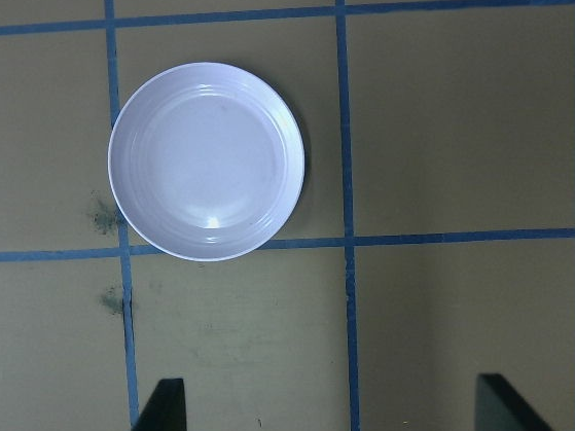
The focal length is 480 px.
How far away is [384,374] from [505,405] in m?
0.40

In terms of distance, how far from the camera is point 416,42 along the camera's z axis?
482 mm

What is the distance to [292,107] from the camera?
49.2 centimetres

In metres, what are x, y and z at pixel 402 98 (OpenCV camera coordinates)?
(0.118, -0.121, 0.487)

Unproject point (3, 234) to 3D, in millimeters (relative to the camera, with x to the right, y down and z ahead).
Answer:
(-307, 20, 516)

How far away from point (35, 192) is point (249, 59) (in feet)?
0.88

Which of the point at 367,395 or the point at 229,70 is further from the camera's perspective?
the point at 367,395

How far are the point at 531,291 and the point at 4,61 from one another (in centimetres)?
60.5

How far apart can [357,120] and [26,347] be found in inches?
17.08

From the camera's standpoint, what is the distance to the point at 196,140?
0.50m

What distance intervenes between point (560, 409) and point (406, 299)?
0.662ft

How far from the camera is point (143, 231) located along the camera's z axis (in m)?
0.48

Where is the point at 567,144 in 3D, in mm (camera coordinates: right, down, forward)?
(286, -73, 482)

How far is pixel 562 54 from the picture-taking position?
1.561 feet

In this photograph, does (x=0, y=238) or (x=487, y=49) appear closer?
(x=487, y=49)

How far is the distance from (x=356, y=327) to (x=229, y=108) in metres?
0.27

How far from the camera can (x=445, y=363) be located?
1.651 feet

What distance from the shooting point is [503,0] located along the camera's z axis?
475 mm

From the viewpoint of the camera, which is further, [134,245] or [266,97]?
[134,245]

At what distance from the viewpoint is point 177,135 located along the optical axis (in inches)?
19.55

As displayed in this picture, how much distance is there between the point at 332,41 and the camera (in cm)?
48.6
